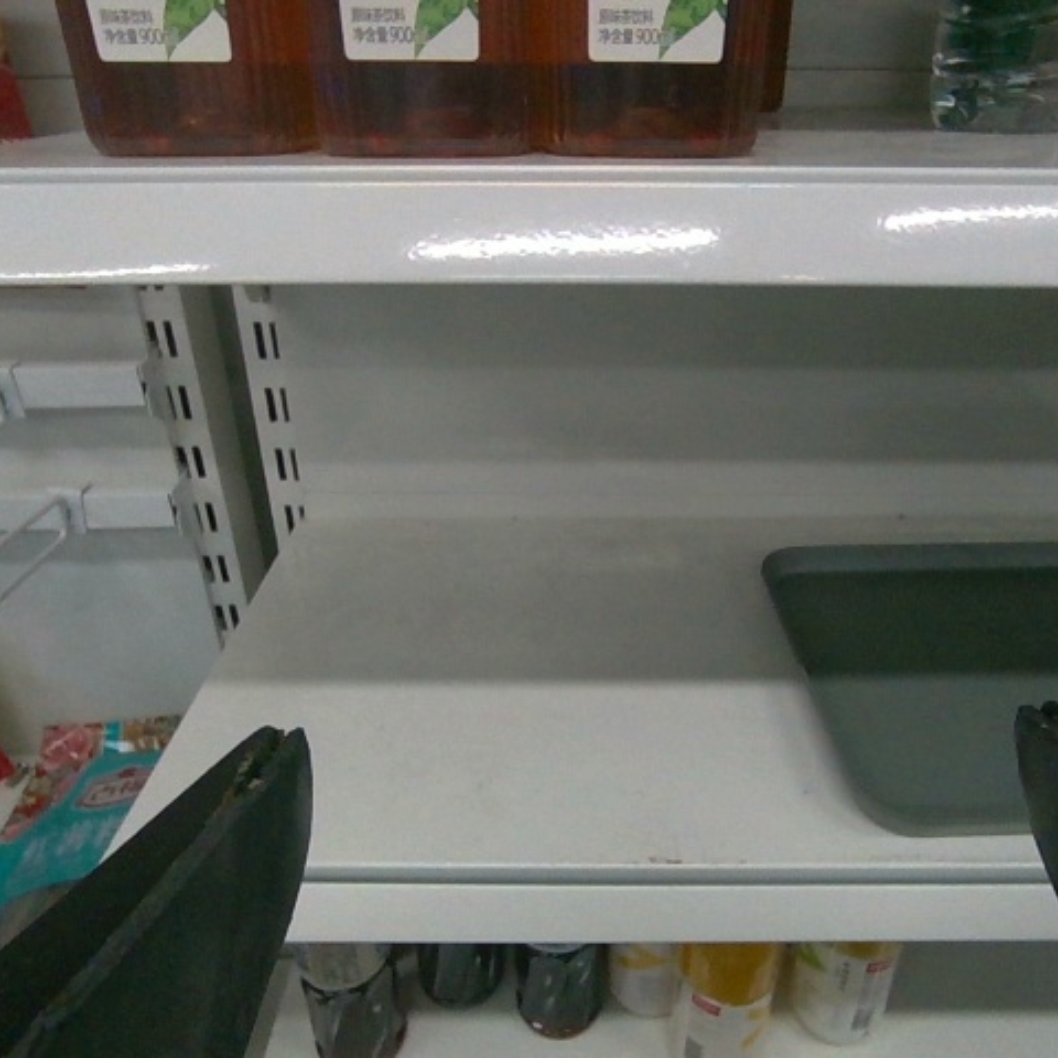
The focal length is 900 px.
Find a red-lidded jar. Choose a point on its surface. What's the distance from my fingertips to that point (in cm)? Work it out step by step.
Where the fingertips would meet: pixel (660, 752), depth ≈ 10.0 cm
Red-lidded jar: pixel (175, 76), depth ≈ 27.7 cm
Forward = object depth − fingertip depth = 27.7 − 10.0 = 17.7 cm
Right of the fingertips ≈ -13.5 cm
Down from the fingertips ≈ -17.0 cm
Straight-line distance = √(forward² + right² + down²) = √(17.7² + (-13.5)² + (-17.0)²) = 28.0 cm
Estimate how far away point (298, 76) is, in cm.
28.5
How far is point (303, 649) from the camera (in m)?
0.541
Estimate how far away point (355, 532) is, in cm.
66.8
